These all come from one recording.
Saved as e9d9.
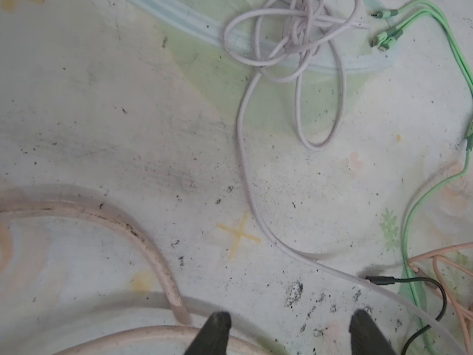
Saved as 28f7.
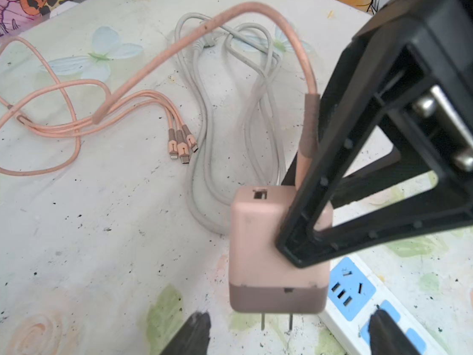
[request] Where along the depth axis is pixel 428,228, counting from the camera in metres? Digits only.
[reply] 0.084
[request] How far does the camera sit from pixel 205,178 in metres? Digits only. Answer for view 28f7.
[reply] 0.305
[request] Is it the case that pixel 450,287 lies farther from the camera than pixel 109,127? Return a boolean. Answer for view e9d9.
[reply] True
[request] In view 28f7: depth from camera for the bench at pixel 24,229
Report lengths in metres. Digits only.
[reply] 0.297
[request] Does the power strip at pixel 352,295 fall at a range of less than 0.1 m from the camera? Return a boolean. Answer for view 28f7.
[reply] False
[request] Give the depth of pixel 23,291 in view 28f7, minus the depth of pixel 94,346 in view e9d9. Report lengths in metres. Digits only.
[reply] 0.095
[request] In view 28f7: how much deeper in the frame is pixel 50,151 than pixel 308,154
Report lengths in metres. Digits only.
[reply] 0.231
